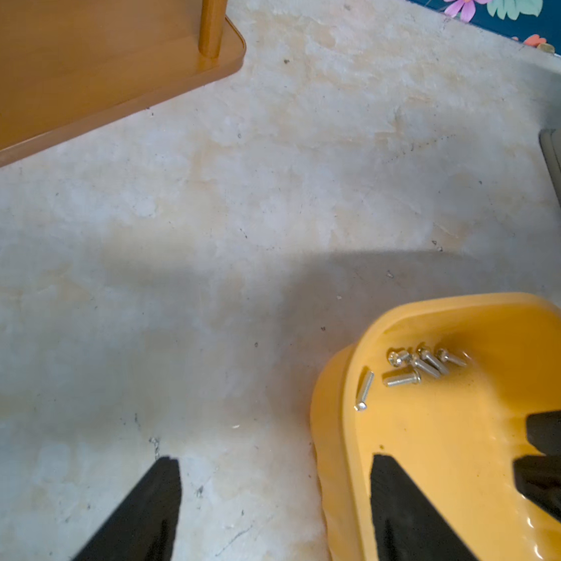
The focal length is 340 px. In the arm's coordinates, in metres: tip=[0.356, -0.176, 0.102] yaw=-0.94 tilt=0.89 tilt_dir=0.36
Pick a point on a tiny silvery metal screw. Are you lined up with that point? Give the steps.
Tiny silvery metal screw: pixel (402, 379)
Spot straight below the gripper: (234, 448)
Error right in the picture ≈ 0.104 m
Error up in the picture ≈ 0.036 m
Picture right, in the arm's axes = (cos(yaw), sin(yaw)) = (cos(-0.94), sin(-0.94)) = (0.590, -0.808)
Picture up, in the arm's axes = (-sin(yaw), cos(yaw)) = (0.808, 0.590)
Move = error right × picture right + error up × picture up = 0.104 × (0.590, -0.808) + 0.036 × (0.808, 0.590) = (0.090, -0.063) m
Target = tip + move = (0.356, -0.176) + (0.090, -0.063) = (0.446, -0.239) m
Distance to move = √(0.090² + (-0.063)²) = 0.110 m
Lined up (within 0.02 m)? 0.110 ≥ 0.02, so no
